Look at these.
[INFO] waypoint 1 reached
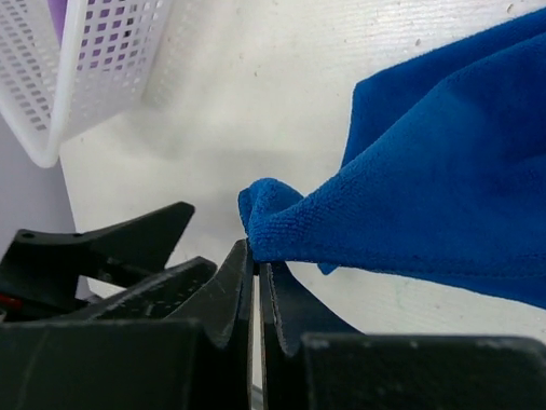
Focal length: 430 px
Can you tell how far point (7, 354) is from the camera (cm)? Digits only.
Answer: 3.2
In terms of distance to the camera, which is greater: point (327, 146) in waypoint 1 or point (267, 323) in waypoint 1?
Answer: point (327, 146) in waypoint 1
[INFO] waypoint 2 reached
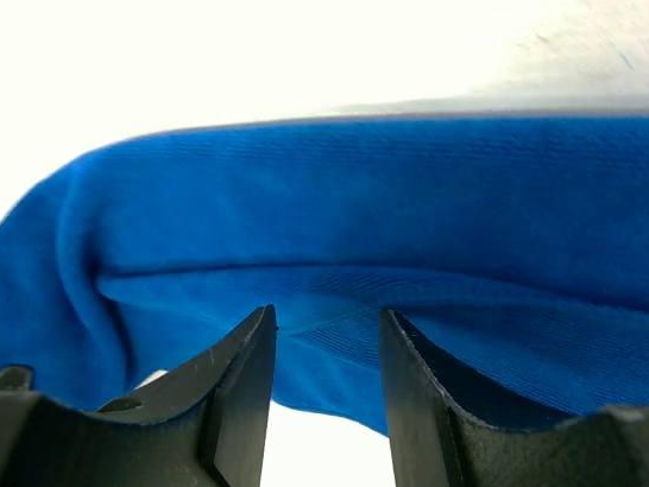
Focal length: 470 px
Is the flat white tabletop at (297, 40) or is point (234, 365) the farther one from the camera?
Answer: flat white tabletop at (297, 40)
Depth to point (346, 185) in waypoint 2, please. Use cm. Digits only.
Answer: 14.7
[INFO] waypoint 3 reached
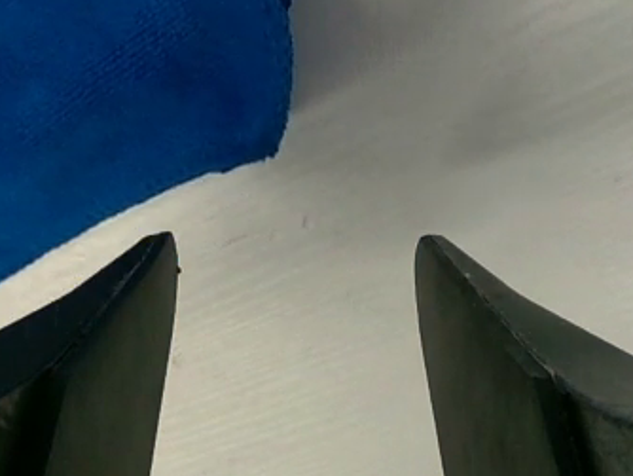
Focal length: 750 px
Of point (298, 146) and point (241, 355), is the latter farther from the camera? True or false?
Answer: True.
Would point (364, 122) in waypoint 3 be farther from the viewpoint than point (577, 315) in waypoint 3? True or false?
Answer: False.
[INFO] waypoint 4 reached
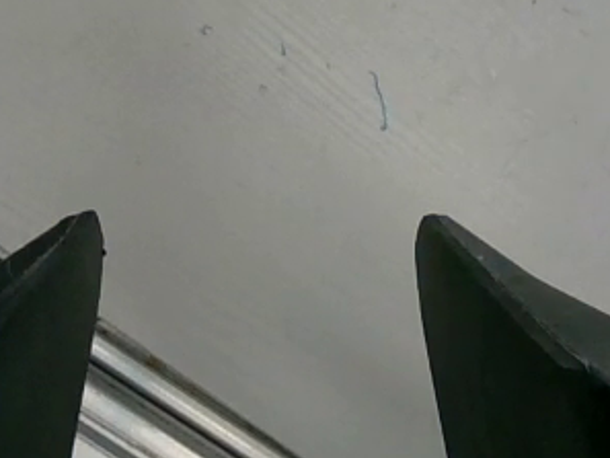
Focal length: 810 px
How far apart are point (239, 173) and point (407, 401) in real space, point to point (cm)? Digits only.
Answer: 11.6
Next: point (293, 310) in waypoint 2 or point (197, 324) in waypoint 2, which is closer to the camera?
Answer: point (293, 310) in waypoint 2
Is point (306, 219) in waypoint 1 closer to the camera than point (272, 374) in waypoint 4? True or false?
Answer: True.
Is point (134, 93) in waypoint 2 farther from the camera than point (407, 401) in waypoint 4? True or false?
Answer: False.
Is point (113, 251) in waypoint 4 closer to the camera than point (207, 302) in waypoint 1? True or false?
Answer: False.
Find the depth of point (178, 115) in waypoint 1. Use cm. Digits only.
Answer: 37.3
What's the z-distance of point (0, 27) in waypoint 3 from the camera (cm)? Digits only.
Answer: 14.5
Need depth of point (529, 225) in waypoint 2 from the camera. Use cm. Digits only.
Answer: 12.7
